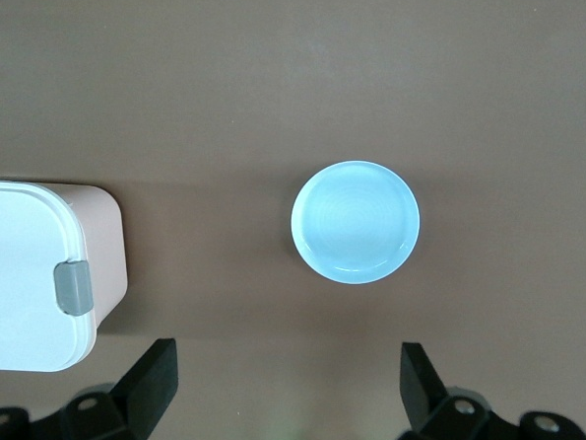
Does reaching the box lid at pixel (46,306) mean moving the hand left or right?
left

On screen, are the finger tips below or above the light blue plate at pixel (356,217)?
Below.

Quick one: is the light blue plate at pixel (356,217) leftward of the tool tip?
No.

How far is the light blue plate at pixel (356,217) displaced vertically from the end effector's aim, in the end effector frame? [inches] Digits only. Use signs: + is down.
-0.2

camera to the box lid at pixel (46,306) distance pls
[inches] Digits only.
17.4

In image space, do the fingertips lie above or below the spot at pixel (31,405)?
Above.

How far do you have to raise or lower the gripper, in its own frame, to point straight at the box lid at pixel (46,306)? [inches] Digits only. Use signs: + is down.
3.3

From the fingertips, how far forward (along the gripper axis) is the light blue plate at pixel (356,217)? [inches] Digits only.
15.8

